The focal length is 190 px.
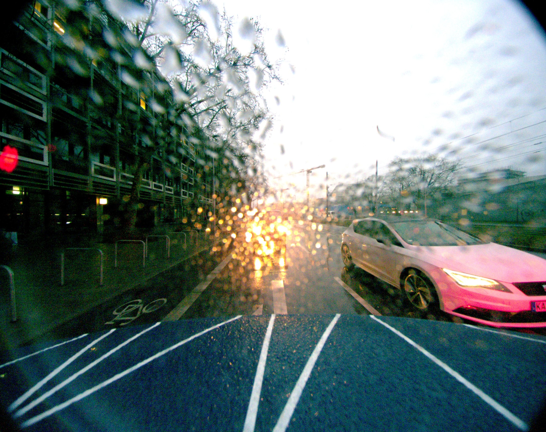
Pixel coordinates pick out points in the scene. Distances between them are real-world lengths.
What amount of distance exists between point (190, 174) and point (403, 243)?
33226 mm

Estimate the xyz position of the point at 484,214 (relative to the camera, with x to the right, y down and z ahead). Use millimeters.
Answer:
(41005, -659, 37331)

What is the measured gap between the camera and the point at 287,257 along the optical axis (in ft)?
25.1

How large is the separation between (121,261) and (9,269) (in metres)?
2.86

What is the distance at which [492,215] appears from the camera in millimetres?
35939

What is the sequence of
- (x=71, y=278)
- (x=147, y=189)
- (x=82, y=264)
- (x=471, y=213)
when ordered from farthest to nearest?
(x=471, y=213)
(x=147, y=189)
(x=82, y=264)
(x=71, y=278)

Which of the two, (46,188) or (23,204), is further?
(23,204)

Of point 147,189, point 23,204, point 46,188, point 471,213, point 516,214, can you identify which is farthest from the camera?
point 471,213

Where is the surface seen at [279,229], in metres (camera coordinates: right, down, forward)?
(0.31, 0.60, 10.21)

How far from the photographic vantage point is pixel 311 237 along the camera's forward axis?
1376 centimetres

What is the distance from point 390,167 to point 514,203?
4357 cm

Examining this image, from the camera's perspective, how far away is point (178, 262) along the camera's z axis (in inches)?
286

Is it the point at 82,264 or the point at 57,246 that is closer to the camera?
the point at 82,264

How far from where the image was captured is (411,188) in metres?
65.5

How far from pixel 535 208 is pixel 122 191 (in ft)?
185

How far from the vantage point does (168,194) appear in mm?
26797

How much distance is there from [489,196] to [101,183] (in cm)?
5839

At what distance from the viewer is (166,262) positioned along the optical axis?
720cm

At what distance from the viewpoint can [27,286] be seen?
15.3 ft

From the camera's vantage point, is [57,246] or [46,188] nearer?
[57,246]

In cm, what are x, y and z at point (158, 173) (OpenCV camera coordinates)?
(-1490, -575, 2475)

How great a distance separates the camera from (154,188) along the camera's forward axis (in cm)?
2344

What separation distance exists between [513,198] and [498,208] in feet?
8.68
